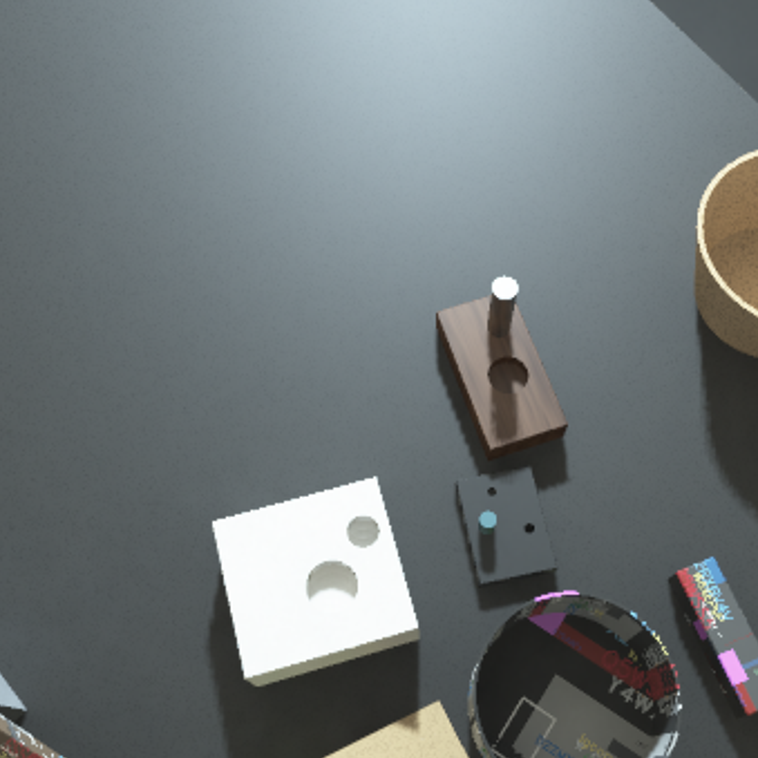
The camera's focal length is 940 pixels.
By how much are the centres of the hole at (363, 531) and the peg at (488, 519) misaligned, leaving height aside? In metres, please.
Approximately 0.070 m
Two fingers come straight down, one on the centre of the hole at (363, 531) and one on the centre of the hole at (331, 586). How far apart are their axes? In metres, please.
Approximately 0.034 m
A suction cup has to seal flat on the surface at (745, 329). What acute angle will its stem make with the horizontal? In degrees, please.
Approximately 14°
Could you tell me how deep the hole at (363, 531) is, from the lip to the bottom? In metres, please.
Approximately 0.011 m
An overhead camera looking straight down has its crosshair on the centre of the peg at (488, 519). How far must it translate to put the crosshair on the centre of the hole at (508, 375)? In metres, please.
Approximately 0.092 m
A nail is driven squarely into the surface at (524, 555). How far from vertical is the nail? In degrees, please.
Approximately 0°
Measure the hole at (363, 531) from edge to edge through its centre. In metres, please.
Approximately 0.018 m
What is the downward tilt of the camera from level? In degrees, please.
Approximately 66°
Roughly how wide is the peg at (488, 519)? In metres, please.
Approximately 0.010 m
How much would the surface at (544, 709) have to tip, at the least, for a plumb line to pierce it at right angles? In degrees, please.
Approximately 0°
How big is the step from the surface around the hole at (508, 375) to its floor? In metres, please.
Approximately 0.009 m
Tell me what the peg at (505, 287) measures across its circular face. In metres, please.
Approximately 0.014 m
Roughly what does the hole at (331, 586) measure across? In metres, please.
Approximately 0.028 m
